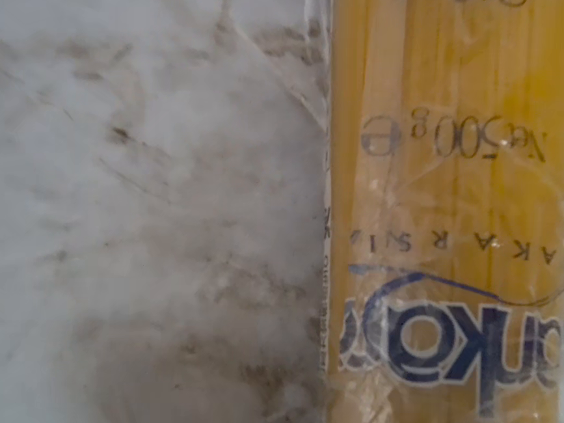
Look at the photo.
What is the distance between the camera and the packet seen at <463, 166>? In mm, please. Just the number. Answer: 100
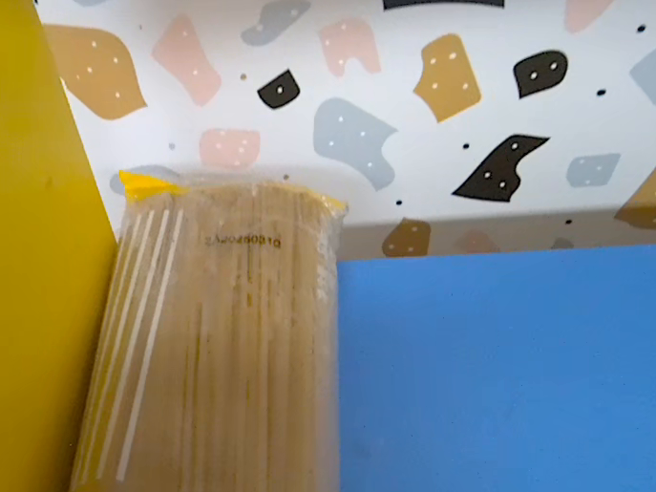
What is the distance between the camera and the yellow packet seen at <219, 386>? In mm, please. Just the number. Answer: 185
